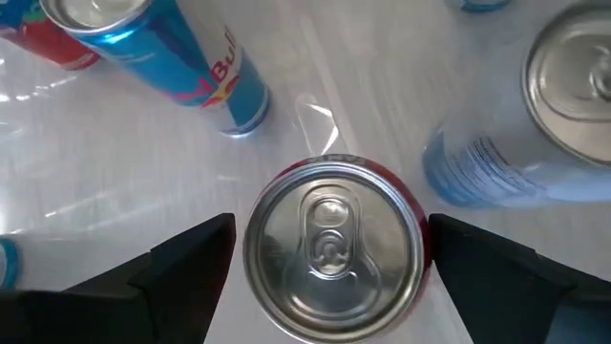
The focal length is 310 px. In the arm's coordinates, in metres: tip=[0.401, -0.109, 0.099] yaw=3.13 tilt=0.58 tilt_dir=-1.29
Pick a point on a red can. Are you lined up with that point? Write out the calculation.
Red can: at (334, 250)
Where the gripper would land: (336, 228)
Error right in the image ≈ 0.001 m
Error up in the image ≈ -0.007 m
Image right, in the arm's axes = (cos(yaw), sin(yaw)) = (cos(3.13), sin(3.13)) = (-1.000, 0.012)
Image up, in the arm's axes = (-sin(yaw), cos(yaw)) = (-0.012, -1.000)
Move = error right × image right + error up × image up = 0.001 × (-1.000, 0.012) + (-0.007) × (-0.012, -1.000) = (-0.001, 0.007) m
Target = tip + move = (0.401, -0.109) + (-0.001, 0.007) = (0.400, -0.102) m
Distance to move = √((-0.001)² + 0.007²) = 0.007 m
Lined up (within 0.02 m)? 0.007 < 0.02, so yes
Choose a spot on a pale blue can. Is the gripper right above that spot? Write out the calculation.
Pale blue can: at (535, 114)
Where the gripper would land: (336, 228)
Error right in the image ≈ 0.064 m
Error up in the image ≈ 0.033 m
Image right, in the arm's axes = (cos(yaw), sin(yaw)) = (cos(3.13), sin(3.13)) = (-1.000, 0.012)
Image up, in the arm's axes = (-sin(yaw), cos(yaw)) = (-0.012, -1.000)
Move = error right × image right + error up × image up = 0.064 × (-1.000, 0.012) + 0.033 × (-0.012, -1.000) = (-0.064, -0.032) m
Target = tip + move = (0.401, -0.109) + (-0.064, -0.032) = (0.337, -0.141) m
Distance to move = √((-0.064)² + (-0.032)²) = 0.072 m
Lined up (within 0.02 m)? 0.072 ≥ 0.02, so no
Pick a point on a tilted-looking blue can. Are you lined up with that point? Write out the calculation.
Tilted-looking blue can: at (182, 53)
Where the gripper would land: (336, 228)
Error right in the image ≈ -0.062 m
Error up in the image ≈ 0.072 m
Image right, in the arm's axes = (cos(yaw), sin(yaw)) = (cos(3.13), sin(3.13)) = (-1.000, 0.012)
Image up, in the arm's axes = (-sin(yaw), cos(yaw)) = (-0.012, -1.000)
Move = error right × image right + error up × image up = -0.062 × (-1.000, 0.012) + 0.072 × (-0.012, -1.000) = (0.061, -0.073) m
Target = tip + move = (0.401, -0.109) + (0.061, -0.073) = (0.462, -0.182) m
Distance to move = √(0.061² + (-0.073)²) = 0.095 m
Lined up (within 0.02 m)? 0.095 ≥ 0.02, so no
